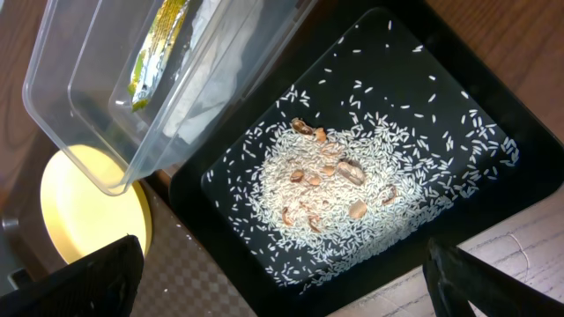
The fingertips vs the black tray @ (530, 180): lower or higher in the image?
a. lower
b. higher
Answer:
a. lower
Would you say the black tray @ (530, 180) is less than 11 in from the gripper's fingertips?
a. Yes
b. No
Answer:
a. Yes
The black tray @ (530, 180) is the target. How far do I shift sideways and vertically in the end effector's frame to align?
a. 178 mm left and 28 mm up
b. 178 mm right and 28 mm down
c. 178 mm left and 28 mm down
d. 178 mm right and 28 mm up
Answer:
b. 178 mm right and 28 mm down
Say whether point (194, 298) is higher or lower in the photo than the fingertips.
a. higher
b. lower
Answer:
b. lower
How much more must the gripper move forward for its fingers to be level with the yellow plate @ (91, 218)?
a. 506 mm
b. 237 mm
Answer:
b. 237 mm
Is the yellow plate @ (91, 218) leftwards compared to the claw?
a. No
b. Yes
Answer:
b. Yes
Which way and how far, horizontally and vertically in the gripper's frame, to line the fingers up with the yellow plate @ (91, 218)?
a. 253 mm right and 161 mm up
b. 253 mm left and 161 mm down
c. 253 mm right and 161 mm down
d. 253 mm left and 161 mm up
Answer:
b. 253 mm left and 161 mm down
